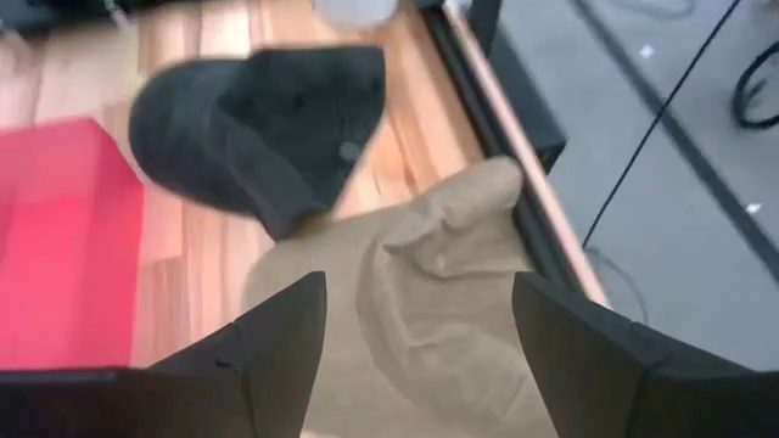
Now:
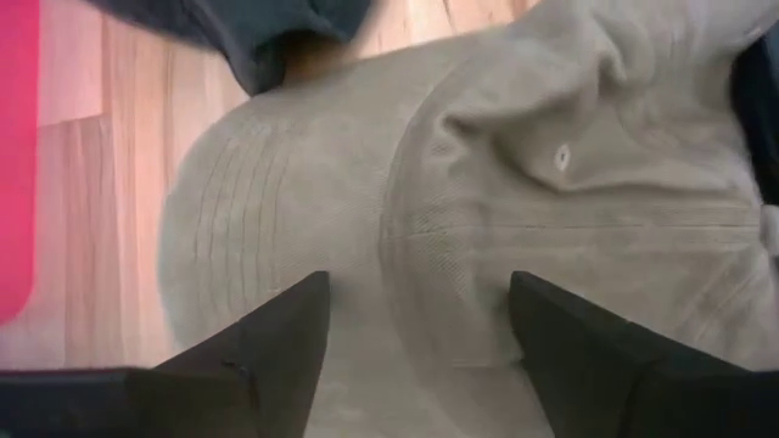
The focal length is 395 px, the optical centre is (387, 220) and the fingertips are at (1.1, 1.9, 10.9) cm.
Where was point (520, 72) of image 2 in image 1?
[411, 225]
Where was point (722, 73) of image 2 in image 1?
[507, 220]
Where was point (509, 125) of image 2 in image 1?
[409, 247]
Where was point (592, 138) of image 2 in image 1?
[454, 254]
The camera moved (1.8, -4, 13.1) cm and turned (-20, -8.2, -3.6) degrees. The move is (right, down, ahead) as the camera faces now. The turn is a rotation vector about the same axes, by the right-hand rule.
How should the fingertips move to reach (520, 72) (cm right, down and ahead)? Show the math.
Match in image 1: (411, 225)
Lens distortion: too large to triangulate
Depth by eye ≈ 11.2 cm
Right of the camera = (x - centre x) × depth / focal length = (520 - 387) × 11.2 / 395 = 3.8 cm
Down from the camera = (y - centre y) × depth / focal length = (72 - 220) × 11.2 / 395 = -4.2 cm
Offset = (right, down, depth) - fingertips = (3.8, -4.2, 11.2) - (1.1, 1.9, 10.9) = (2.7, -6.1, 0.3) cm
Between the fingers? no
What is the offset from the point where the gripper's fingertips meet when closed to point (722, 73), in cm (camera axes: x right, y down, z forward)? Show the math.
Match in image 1: (507, 220)
Lens distortion: small
With the camera's turn undone = (507, 220) rotated by (20, 8.2, 3.6) degrees = (587, 82)
Shift in x = 587 - 722 = -135 px
Pixels from centre = 587 - 387 = 200 px
Depth = (focal length × move right - pixels from centre × move ahead) / shift = (395 × 1.8 - 200 × 13.1) / (-135) = (711 - 2620) / (-135) = -1909 / (-135) = 14.1 cm
Right of the camera ≈ 12.1 cm
Down from the camera ≈ -5.3 cm
Offset = (right, down, depth) - fingertips = (12.1, -5.3, 14.1) - (1.1, 1.9, 10.9) = (11.0, -7.2, 3.2) cm
Between the fingers? no
